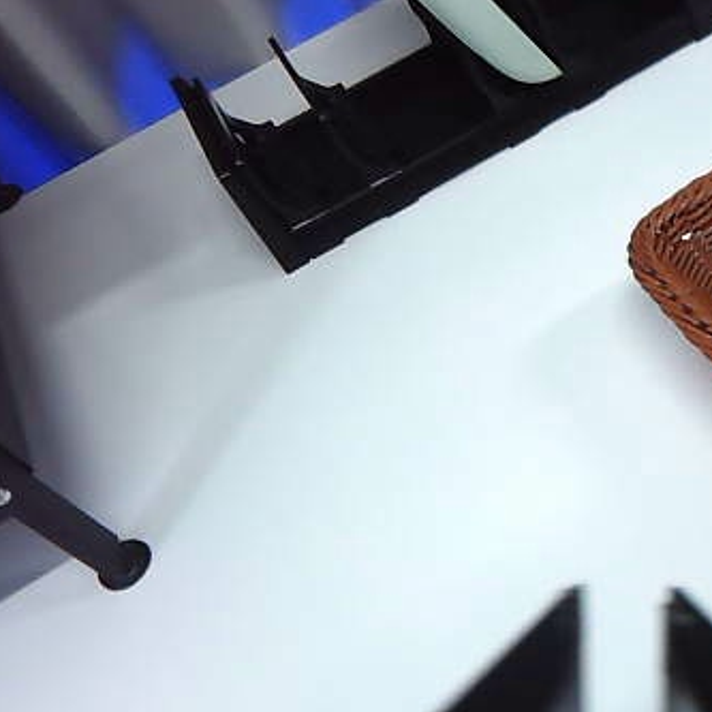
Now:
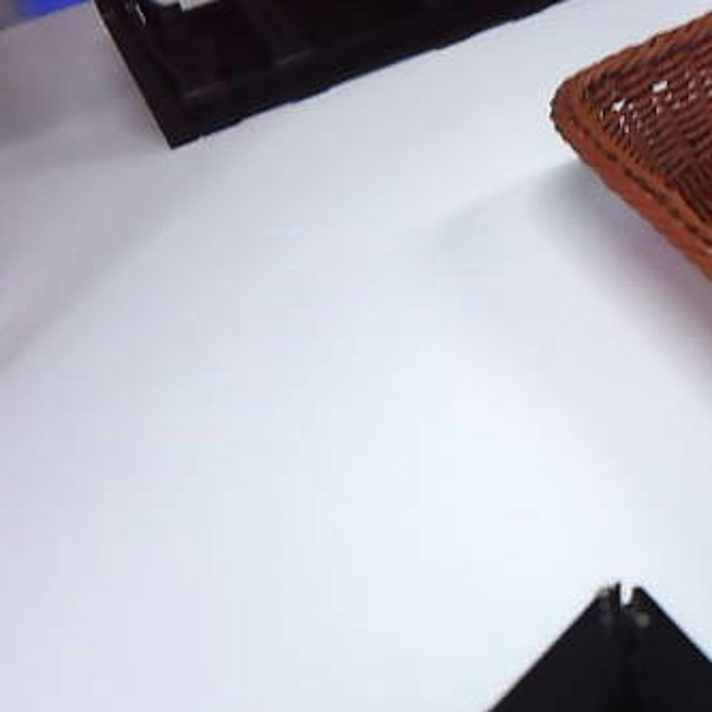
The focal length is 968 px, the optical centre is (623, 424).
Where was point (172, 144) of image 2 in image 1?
[287, 270]
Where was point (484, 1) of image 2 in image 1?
[551, 94]
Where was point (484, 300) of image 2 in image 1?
[581, 421]
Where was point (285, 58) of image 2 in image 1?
[376, 179]
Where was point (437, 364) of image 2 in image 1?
[547, 490]
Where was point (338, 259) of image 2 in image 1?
[448, 384]
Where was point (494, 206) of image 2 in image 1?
[580, 321]
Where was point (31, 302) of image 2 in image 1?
[191, 441]
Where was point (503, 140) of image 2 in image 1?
[581, 246]
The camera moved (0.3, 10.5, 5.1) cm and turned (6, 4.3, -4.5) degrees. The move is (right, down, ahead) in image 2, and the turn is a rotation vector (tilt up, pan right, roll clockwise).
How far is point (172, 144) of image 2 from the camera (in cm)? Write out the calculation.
Same point in image 1: (287, 270)
Lens distortion: small
Corrected for the turn = (287, 270) rotated by (-6, -4.3, 4.5) degrees = (218, 341)
Disparity in y = 341 − 144 = 197 px
Pixels from centre = 341 − 424 = -83 px
Depth = (focal length × move down − pixels from centre × move ahead) / disparity = (968 × 10.5 − (-83) × 5.1) / 197 = (10164 − (-423.3)) / 197 = 10587.3 / 197 = 53.7 cm
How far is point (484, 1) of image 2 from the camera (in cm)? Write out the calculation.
Same point in image 1: (551, 94)
Lens distortion: small
Corrected for the turn = (551, 94) rotated by (-6, -4.3, 4.5) degrees = (502, 194)
Disparity in y = 194 − 1 = 193 px
Pixels from centre = 194 − 424 = -230 px
Depth = (focal length × move down − pixels from centre × move ahead) / disparity = (968 × 10.5 − (-230) × 5.1) / 193 = (10164 − (-1173)) / 193 = 11337 / 193 = 58.7 cm
